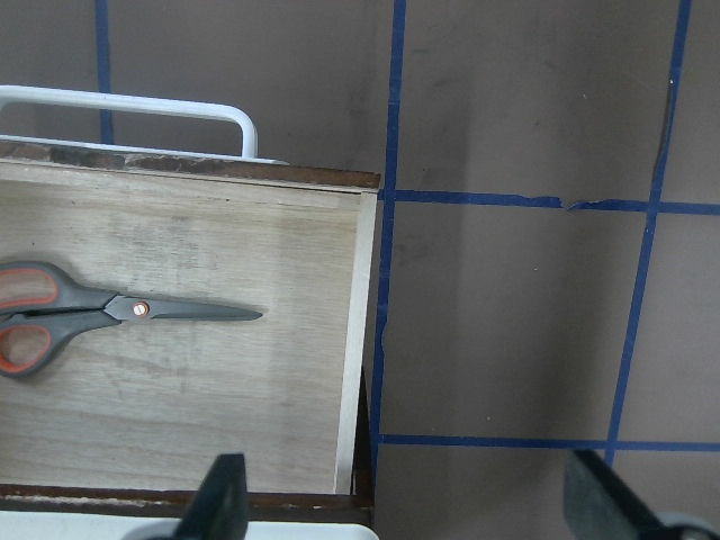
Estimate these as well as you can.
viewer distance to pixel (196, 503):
117 mm
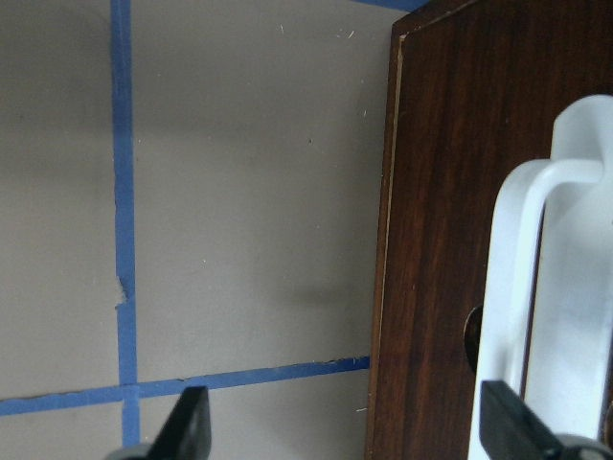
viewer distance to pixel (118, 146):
240 mm
